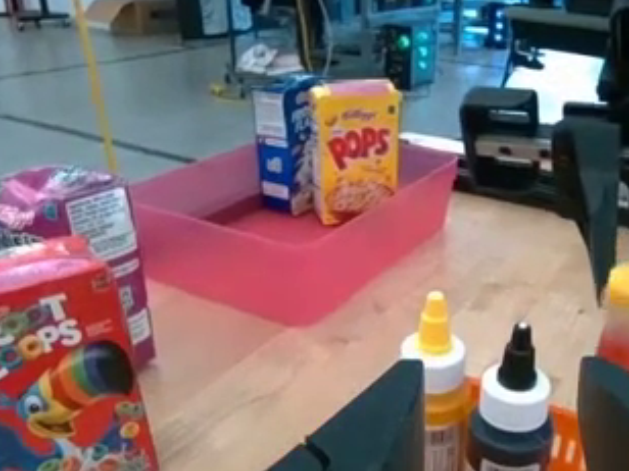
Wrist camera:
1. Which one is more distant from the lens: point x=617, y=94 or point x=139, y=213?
point x=139, y=213
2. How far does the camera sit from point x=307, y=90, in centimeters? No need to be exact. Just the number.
62
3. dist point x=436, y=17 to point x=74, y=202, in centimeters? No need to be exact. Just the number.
499
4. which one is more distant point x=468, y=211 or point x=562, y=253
point x=468, y=211
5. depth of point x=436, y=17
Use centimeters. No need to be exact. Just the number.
498
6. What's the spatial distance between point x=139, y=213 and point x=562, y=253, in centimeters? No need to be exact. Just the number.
35
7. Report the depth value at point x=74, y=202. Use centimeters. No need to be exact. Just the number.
38
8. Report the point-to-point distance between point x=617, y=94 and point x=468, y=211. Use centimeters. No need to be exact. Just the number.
38
